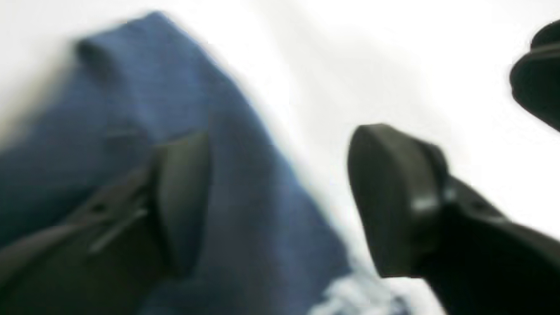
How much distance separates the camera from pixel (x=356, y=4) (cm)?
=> Depth: 32.0cm.
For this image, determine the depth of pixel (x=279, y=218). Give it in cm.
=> Looks like 20.8cm.
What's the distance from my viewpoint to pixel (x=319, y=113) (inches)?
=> 10.3in.
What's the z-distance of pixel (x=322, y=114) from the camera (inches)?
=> It's about 10.3in away.
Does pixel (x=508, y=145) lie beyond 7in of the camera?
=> Yes.
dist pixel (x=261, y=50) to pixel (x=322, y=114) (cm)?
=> I'd say 6.7cm.
